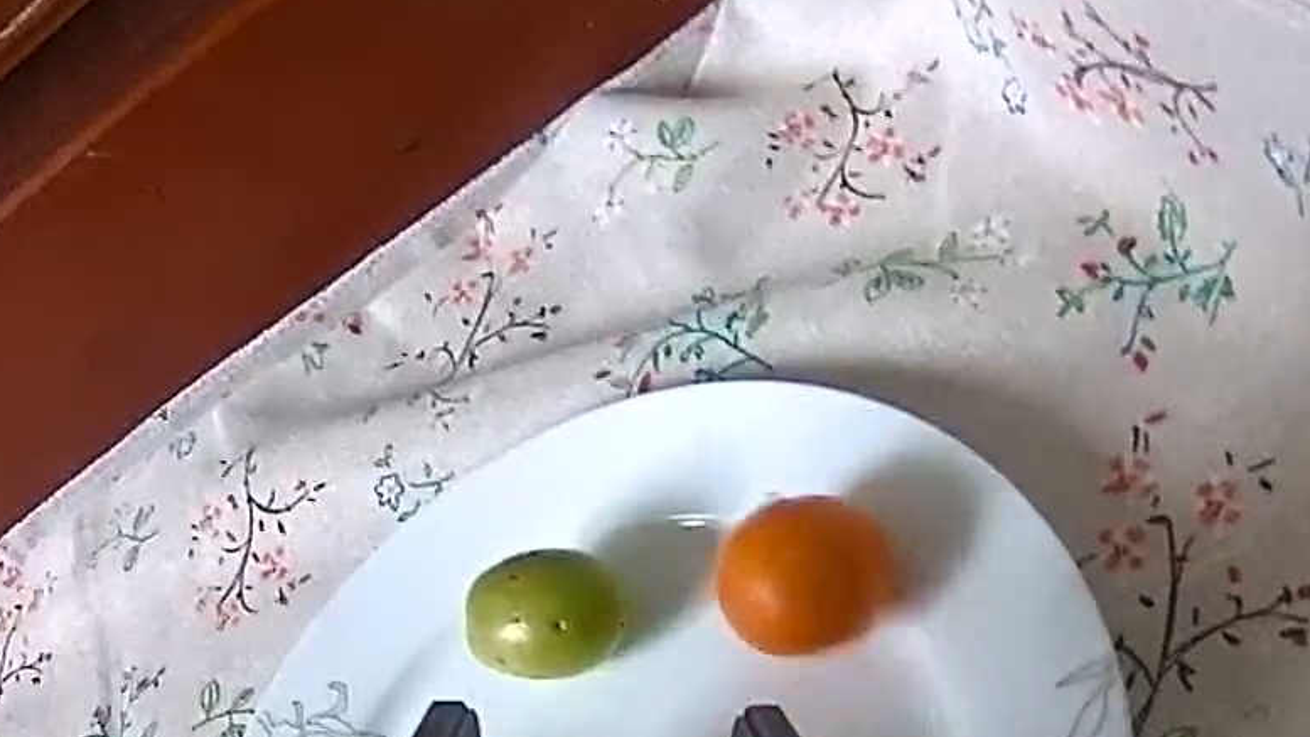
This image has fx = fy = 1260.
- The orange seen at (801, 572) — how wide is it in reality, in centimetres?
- 3.4 centimetres
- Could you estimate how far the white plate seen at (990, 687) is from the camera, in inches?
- 8.3 inches
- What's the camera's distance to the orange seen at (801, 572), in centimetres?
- 23.0 centimetres
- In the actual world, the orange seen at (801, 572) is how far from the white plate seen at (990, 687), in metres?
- 0.041 metres
